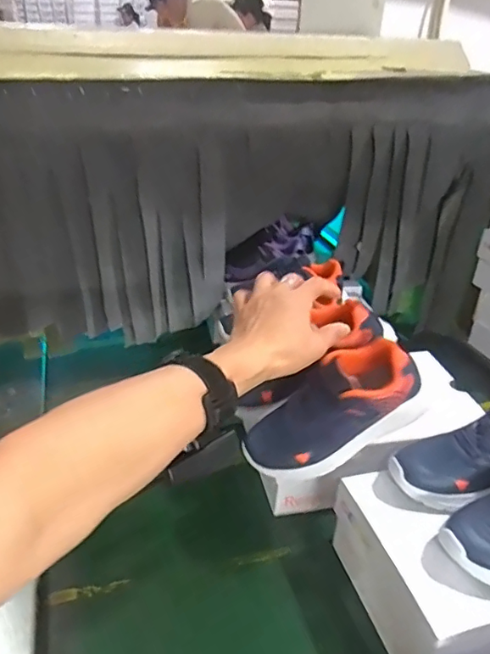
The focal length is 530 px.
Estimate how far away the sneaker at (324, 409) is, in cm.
57.7
